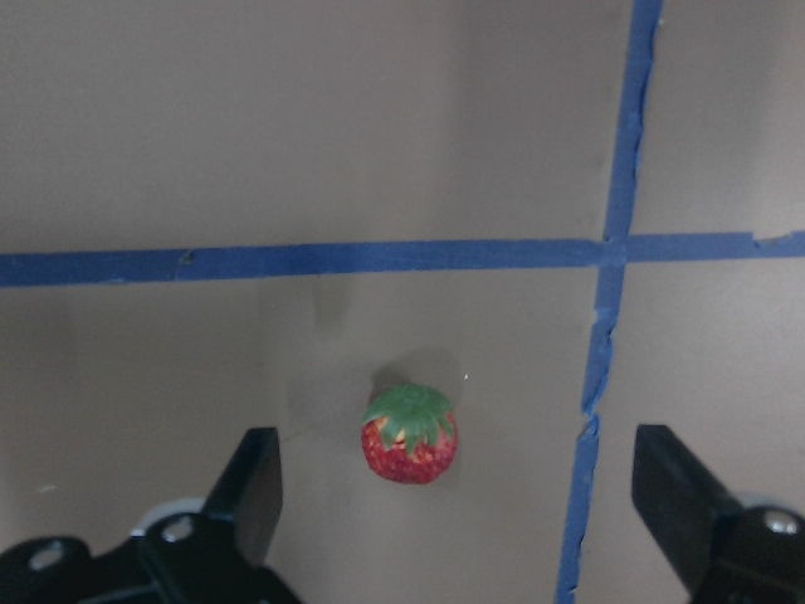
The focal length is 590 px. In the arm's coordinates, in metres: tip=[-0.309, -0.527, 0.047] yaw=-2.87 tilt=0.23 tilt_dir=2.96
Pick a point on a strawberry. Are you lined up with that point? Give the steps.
Strawberry: at (409, 434)
Spot straight below the gripper: (426, 385)
Error right in the image ≈ -0.009 m
Error up in the image ≈ -0.010 m
Image right, in the arm's axes = (cos(yaw), sin(yaw)) = (cos(-2.87), sin(-2.87)) = (-0.963, -0.268)
Image up, in the arm's axes = (-sin(yaw), cos(yaw)) = (0.268, -0.963)
Move = error right * image right + error up * image up = -0.009 * (-0.963, -0.268) + (-0.010) * (0.268, -0.963) = (0.006, 0.012) m
Goal = tip + move = (-0.309, -0.527) + (0.006, 0.012) = (-0.303, -0.515) m
Distance to move = sqrt(0.006^2 + 0.012^2) = 0.013 m
Lined up (within 0.02 m)? 0.013 < 0.02, so yes
